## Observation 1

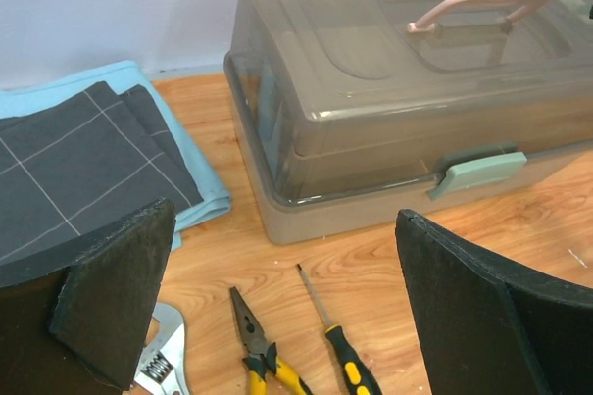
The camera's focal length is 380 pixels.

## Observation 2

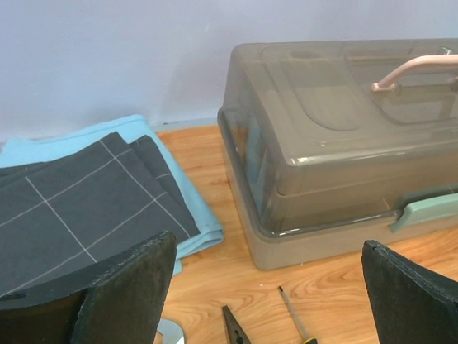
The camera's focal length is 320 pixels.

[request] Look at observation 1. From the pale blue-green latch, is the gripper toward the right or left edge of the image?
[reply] left
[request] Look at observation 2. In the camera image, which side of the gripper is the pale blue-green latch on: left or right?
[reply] right
